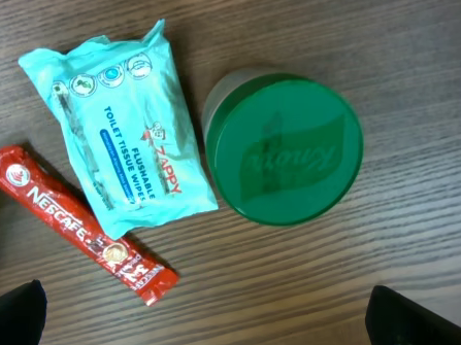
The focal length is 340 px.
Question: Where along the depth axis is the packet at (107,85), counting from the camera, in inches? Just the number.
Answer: 7.1

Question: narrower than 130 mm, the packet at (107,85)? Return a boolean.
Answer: True

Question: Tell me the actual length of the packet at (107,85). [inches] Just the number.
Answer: 4.6

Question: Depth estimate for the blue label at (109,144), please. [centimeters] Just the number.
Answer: 19.5

